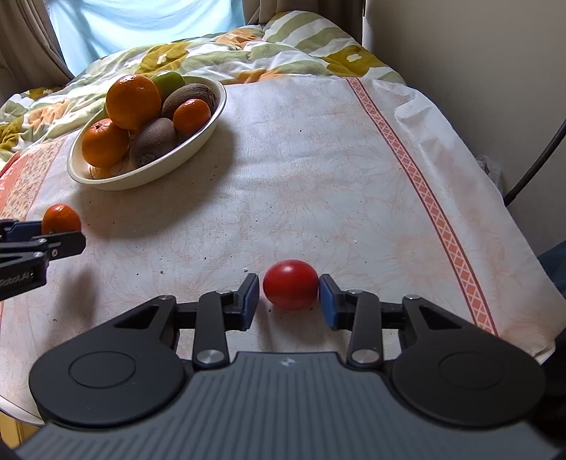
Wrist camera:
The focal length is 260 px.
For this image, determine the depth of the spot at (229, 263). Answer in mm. roughly 183 millimeters
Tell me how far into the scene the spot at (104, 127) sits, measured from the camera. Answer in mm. roughly 215 millimeters
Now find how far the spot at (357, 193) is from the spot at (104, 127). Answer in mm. roughly 259 millimeters
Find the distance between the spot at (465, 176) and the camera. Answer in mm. roughly 181 millimeters
